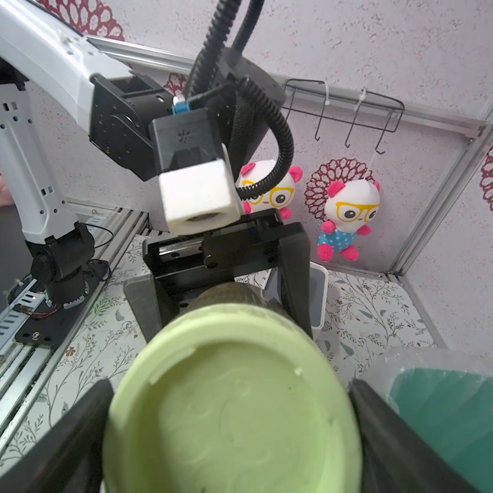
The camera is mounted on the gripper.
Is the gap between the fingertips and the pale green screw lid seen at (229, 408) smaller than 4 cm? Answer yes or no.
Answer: Yes
